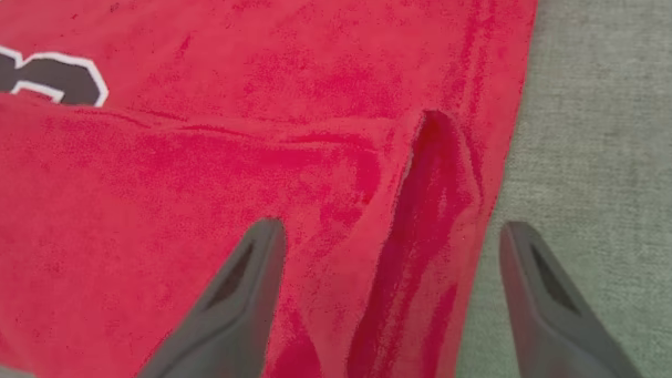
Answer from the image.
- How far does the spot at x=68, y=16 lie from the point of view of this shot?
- approx. 220 millimeters
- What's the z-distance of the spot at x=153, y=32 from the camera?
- approx. 199 millimeters
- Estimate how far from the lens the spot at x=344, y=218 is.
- approx. 144 millimeters
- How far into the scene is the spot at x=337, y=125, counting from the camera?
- approx. 156 millimeters
